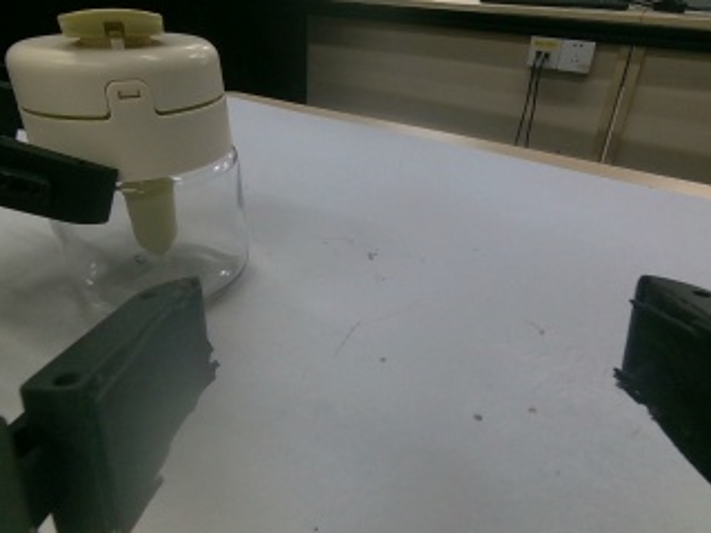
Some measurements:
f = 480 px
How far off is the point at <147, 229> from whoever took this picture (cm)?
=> 20.6
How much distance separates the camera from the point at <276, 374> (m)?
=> 0.201
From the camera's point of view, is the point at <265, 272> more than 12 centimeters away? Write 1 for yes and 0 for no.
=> 1
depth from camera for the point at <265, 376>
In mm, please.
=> 200
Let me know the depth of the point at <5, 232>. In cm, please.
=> 30.4
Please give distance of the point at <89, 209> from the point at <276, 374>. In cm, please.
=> 9.4
